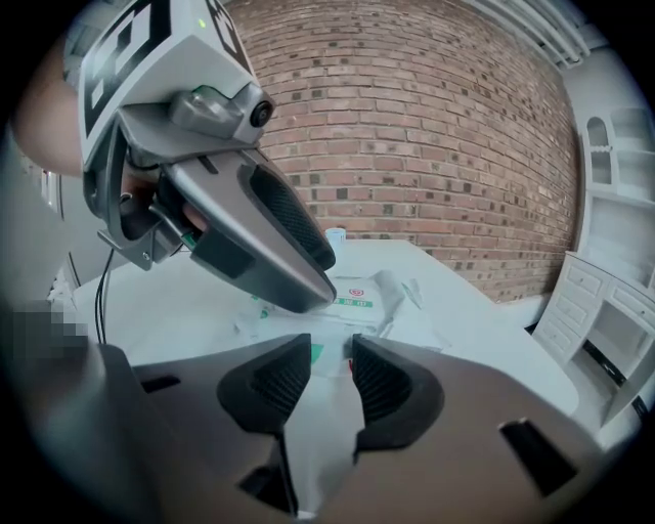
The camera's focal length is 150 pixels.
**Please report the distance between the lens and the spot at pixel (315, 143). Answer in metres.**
0.487 metres

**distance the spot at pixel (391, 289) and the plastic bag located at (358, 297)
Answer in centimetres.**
3.7 centimetres

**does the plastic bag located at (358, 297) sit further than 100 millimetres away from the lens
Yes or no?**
yes

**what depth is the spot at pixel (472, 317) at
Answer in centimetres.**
14.7 centimetres

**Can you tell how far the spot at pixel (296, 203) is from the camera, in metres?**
0.124 metres

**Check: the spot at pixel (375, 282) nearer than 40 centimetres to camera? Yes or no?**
yes

